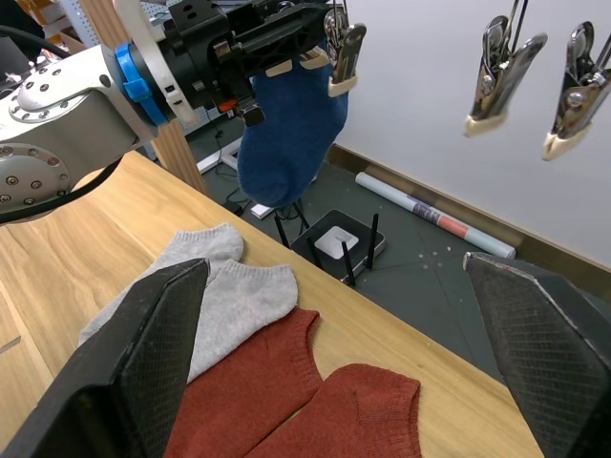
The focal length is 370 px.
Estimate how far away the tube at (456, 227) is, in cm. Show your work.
True size ≈ 59.8 cm
Edges: (355, 177), (514, 256)
Apparent size = sqrt((514 - 355)^2 + (256 - 177)^2) = 178 px
Distance = focal length * true size / apparent size = 370 * 59.8 / 178 = 124.3 cm
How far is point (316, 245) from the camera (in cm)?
116.9
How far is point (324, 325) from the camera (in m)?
0.339
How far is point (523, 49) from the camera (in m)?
0.155
